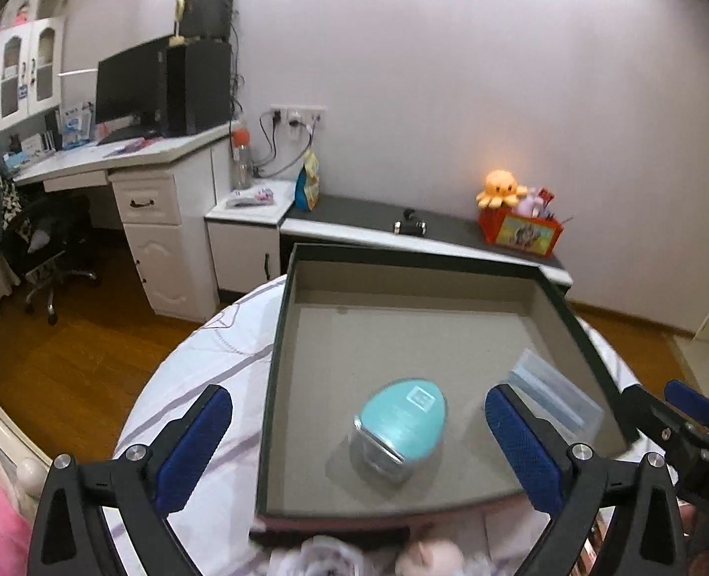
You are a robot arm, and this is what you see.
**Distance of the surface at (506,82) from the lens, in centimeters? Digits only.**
92.5

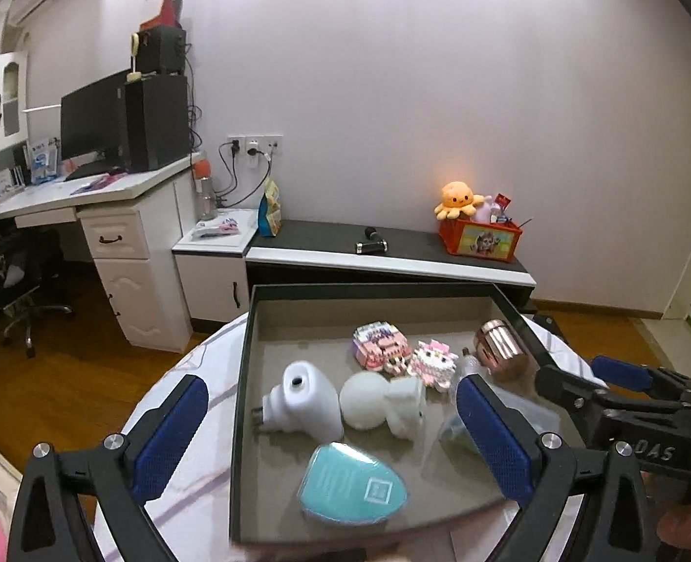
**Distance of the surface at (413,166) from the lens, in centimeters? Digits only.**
122.0

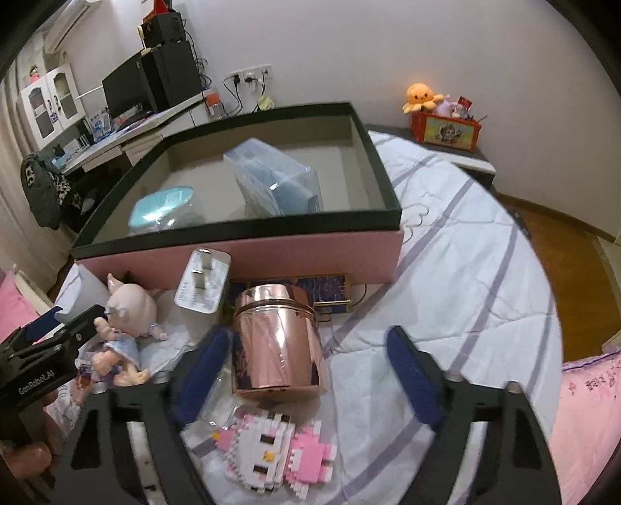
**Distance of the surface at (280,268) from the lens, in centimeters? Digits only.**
14.3

